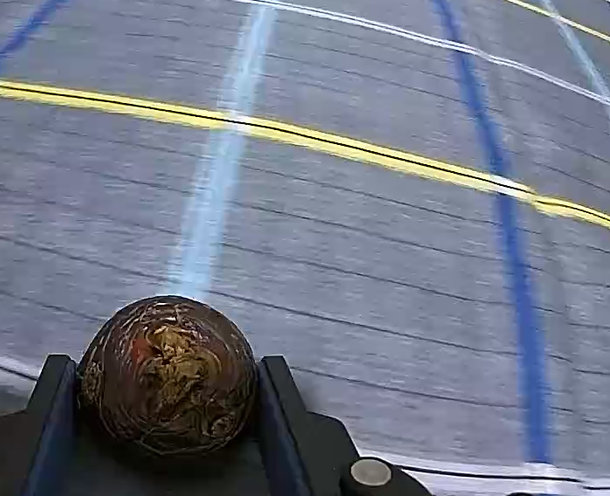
does the spot at pixel column 189, row 21 exceed 0.41 metres in distance from the camera
[A] Yes
[B] No
Answer: B
Tell me how far into the scene the spot at pixel column 411, row 91 sits, measured from the camera.
[A] 0.41 metres
[B] 0.75 metres
[C] 0.23 metres
[D] 1.37 metres
Answer: C
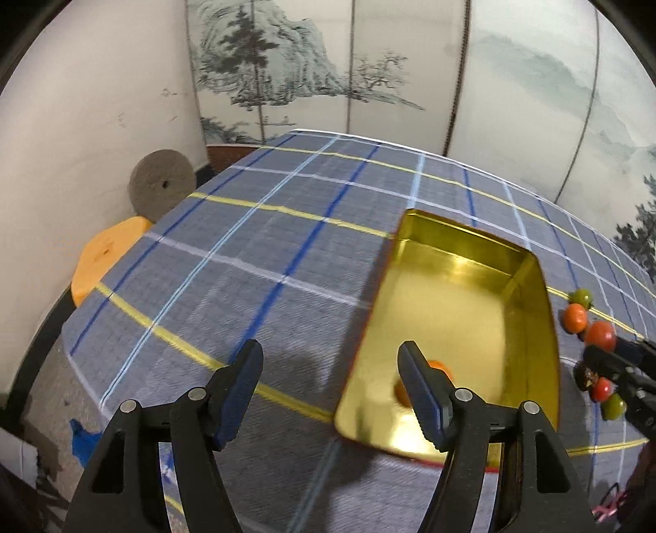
does the spot at pixel column 340, row 114 exceed 2 metres in distance from the camera
[A] Yes
[B] No
Answer: B
Tell me how far into the scene the spot at pixel column 520, row 175 sits, measured from the camera.
[A] 1.82 metres
[B] 1.10 metres
[C] 0.67 metres
[D] 3.00 metres
Answer: C
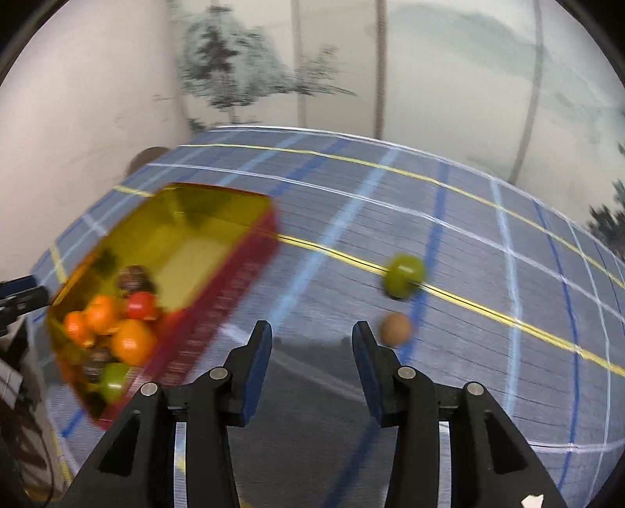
does the spot at pixel column 493, row 268 exceed 0.09 metres in distance from the camera
[A] Yes
[B] No
Answer: A
Tell me how far into the scene the spot at pixel column 124, row 378 sits, measured from the camera.
[A] 0.24 metres
[B] 0.12 metres
Answer: B
